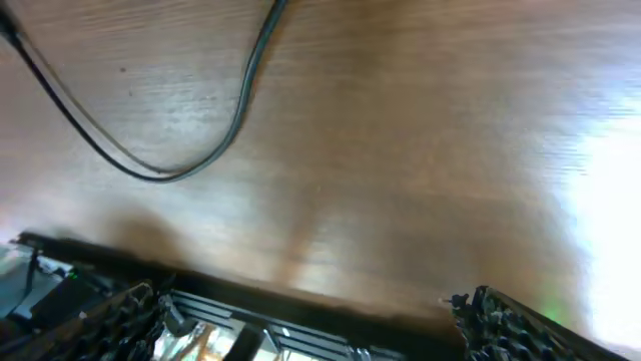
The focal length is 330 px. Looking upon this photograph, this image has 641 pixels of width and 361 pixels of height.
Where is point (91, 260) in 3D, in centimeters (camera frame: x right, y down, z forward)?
(-30.5, 10.8, 43.4)

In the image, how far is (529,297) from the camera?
19.0 centimetres

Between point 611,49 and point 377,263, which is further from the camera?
point 377,263

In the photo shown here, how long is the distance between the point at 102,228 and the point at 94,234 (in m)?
0.041

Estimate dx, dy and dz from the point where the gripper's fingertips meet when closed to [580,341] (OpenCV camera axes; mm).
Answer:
(50, -4, -34)

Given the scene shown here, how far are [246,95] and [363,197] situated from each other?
0.088m

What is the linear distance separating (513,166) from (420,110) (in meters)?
0.049

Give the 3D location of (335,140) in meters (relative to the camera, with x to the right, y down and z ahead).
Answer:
(0.009, -0.021, 0.177)

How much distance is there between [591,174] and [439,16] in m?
0.092

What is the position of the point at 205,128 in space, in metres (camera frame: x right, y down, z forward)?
(-0.073, -0.033, 0.212)

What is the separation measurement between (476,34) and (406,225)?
0.109 metres

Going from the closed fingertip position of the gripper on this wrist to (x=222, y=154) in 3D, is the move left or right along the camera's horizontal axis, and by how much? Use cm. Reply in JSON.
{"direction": "left", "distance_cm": 6.4}

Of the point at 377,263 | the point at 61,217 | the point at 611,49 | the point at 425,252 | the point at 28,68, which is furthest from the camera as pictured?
the point at 61,217

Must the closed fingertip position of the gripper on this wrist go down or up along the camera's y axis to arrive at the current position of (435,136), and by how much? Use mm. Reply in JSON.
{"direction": "up", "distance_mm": 55}

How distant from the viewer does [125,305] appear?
78 mm

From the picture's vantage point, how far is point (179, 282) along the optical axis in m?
0.363

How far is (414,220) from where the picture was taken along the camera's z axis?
0.189m

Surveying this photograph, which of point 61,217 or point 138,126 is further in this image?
point 61,217

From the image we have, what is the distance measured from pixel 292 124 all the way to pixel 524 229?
132mm

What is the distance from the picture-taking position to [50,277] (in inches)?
18.33

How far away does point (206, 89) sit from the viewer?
19.1 cm

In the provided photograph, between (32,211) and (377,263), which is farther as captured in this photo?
(32,211)

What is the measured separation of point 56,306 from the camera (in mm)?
372

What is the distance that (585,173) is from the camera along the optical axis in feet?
0.446

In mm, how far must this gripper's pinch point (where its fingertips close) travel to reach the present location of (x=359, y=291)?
173

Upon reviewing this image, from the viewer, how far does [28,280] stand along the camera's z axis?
452 mm

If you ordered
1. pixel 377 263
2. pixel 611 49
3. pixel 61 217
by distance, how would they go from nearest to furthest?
pixel 611 49, pixel 377 263, pixel 61 217
